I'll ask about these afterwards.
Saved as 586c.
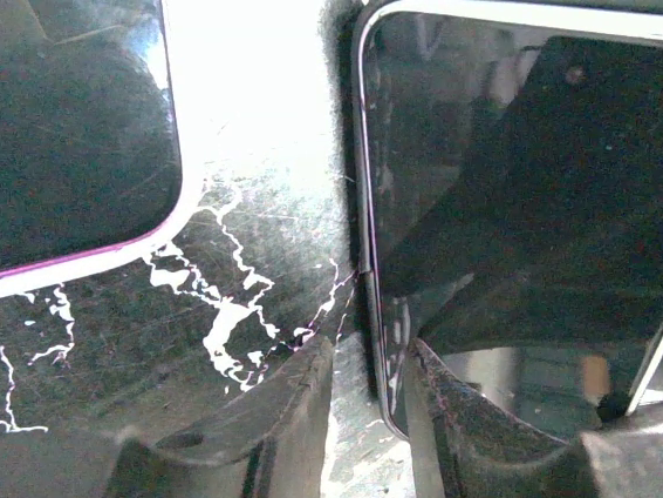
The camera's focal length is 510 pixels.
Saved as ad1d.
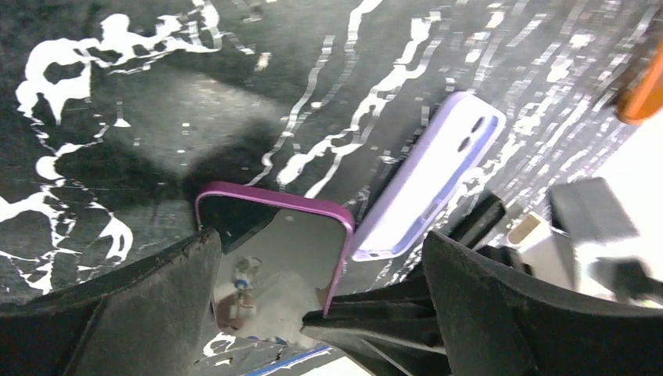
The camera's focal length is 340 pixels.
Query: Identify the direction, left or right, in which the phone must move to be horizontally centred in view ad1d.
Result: left
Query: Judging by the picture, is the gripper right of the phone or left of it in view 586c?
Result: left
